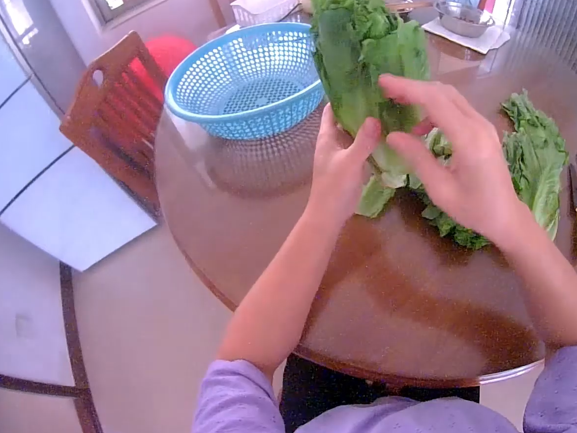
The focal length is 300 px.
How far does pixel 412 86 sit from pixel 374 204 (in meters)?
0.244

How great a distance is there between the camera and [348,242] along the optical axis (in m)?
0.420

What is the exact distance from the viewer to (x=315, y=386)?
19.88 inches

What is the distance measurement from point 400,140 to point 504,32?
0.930m

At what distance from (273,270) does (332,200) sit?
0.321 feet

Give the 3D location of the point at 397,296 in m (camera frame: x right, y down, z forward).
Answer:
(0.156, 0.113, 0.402)

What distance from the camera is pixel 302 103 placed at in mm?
454

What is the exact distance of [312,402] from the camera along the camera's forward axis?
1.626 feet

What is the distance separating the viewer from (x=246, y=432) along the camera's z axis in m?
0.225

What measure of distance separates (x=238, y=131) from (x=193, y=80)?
0.675ft

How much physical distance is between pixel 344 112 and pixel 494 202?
166mm

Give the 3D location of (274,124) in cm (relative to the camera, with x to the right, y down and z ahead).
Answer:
(-2.4, -14.9, 47.5)

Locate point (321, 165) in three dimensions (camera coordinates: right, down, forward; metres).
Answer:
(0.033, -0.052, 0.301)

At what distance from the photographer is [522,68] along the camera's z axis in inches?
70.95

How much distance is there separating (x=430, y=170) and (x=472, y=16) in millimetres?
858

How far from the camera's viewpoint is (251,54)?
60.2cm

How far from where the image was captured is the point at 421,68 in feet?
0.803

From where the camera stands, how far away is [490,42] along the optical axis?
0.619 meters
